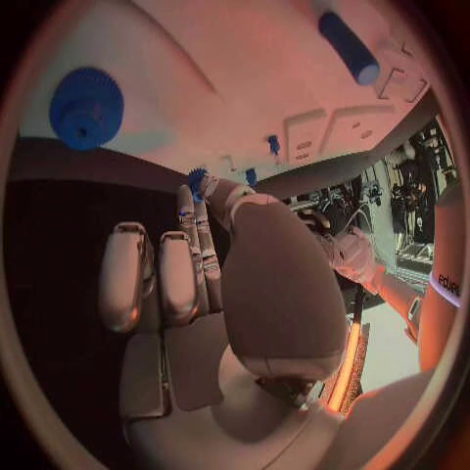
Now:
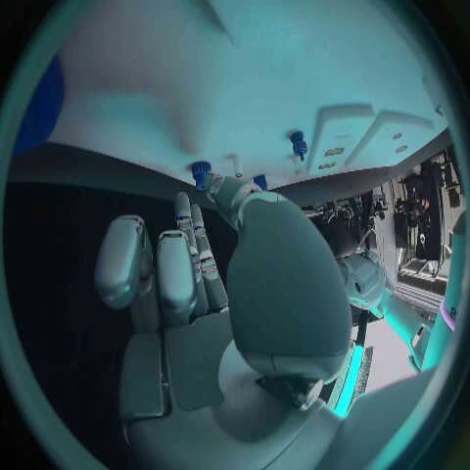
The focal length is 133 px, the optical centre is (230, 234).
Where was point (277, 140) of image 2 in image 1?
[258, 143]
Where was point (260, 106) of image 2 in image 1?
[242, 124]
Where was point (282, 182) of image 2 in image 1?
[269, 173]
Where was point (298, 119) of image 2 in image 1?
[269, 128]
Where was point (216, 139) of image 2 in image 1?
[215, 146]
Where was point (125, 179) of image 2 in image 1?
[144, 178]
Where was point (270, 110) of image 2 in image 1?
[249, 125]
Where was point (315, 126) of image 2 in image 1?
[284, 130]
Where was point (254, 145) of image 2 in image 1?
[241, 148]
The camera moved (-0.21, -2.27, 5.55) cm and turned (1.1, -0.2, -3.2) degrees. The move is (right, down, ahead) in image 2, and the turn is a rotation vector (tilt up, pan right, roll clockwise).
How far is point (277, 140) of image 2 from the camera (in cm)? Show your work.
Match in image 1: (258, 143)
Lens distortion: too large to triangulate
Depth by eye ≈ 11.7 cm
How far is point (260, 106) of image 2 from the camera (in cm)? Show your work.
Match in image 1: (242, 124)
Lens distortion: too large to triangulate
Depth by eye ≈ 7.6 cm
